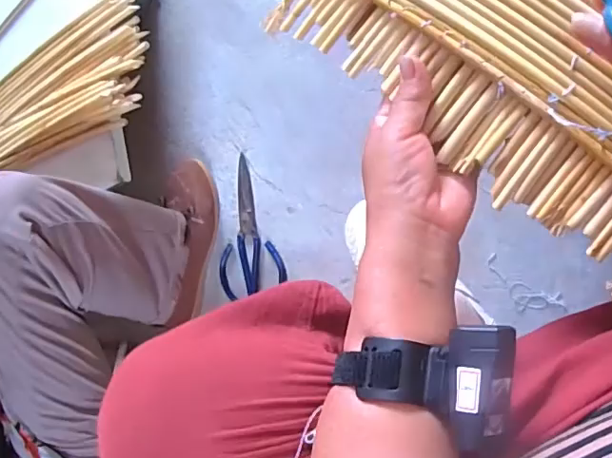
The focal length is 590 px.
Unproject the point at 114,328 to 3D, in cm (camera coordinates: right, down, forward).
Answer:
(-38.2, 17.4, 109.1)

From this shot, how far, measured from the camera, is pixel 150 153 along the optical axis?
2.975ft

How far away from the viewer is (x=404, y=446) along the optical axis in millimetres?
298

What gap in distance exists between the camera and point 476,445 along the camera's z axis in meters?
0.292

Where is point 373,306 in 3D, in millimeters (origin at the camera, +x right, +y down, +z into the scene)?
(39, 45, 337)

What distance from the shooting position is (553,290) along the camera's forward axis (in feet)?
2.075

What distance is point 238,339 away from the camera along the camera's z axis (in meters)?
0.364

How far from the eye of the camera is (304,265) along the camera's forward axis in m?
0.774

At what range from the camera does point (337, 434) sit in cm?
31.8

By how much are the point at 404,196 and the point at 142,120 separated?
0.672 metres

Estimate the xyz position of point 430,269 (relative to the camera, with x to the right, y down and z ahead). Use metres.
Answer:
(0.073, 0.024, 0.337)

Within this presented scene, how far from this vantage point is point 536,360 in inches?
14.32

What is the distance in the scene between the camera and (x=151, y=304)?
29.64 inches

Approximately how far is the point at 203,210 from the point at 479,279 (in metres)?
0.389
